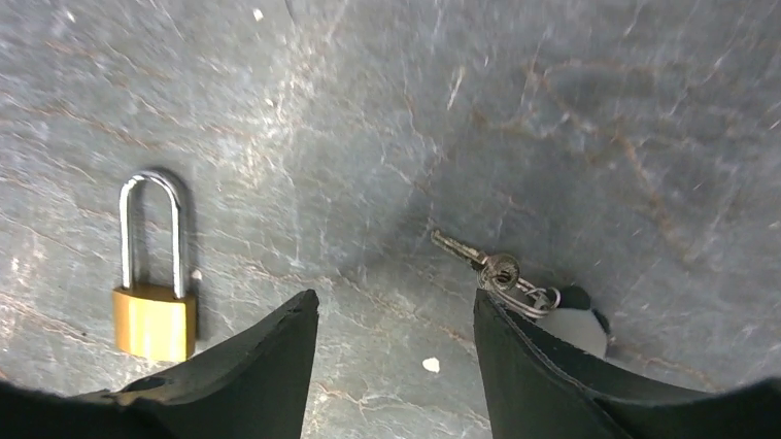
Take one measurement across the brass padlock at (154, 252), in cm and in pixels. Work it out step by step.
Real size ≈ 7.3 cm
Edges: (154, 170), (154, 359)
Size in the image = 359 - 170 = 189 px
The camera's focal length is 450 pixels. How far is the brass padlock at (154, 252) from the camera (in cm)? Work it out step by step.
Distance = focal length * real size / size in the image = 450 * 7.3 / 189 = 17.4 cm
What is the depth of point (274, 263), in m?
0.167
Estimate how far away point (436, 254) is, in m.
0.158
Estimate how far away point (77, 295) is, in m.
0.183
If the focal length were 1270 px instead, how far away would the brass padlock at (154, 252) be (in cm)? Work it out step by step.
Distance = focal length * real size / size in the image = 1270 * 7.3 / 189 = 49.1 cm
